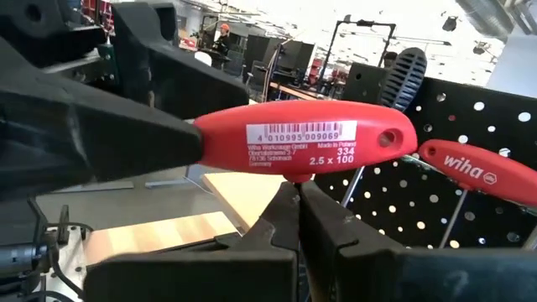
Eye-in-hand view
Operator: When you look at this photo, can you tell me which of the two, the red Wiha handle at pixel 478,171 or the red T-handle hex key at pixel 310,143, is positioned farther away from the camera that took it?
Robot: I think the red Wiha handle.
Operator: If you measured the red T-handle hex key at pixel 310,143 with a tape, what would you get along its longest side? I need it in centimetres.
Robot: 7.1 cm, roughly.
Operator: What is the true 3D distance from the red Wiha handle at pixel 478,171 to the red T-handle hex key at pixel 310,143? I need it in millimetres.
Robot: I get 145 mm.
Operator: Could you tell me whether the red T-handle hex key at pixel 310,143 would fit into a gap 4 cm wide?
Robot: Yes
